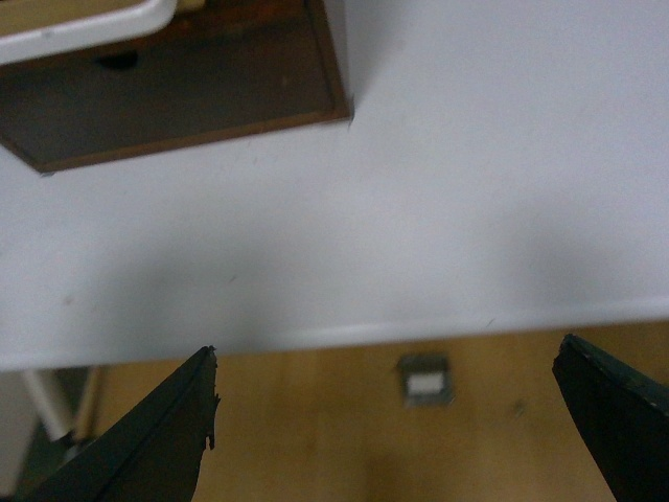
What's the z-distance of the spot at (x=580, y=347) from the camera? That's 3.5in.
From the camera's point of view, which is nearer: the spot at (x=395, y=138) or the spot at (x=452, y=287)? Pretty sure it's the spot at (x=452, y=287).
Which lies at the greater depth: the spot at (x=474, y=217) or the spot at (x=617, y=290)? Probably the spot at (x=474, y=217).
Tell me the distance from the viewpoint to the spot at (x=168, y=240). It's 14.7in away.
